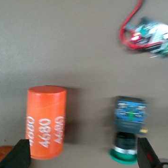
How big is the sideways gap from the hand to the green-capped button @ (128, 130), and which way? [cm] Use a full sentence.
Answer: To line the gripper up with the green-capped button @ (128, 130), it needs to move 4.9 cm right.
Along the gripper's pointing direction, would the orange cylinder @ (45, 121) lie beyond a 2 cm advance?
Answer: Yes.
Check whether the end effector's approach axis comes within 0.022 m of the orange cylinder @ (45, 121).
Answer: No.
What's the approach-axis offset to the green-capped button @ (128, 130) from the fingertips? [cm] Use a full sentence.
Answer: Counting only the direction the gripper points, the green-capped button @ (128, 130) is ahead of the jaw tips by 5.6 cm.
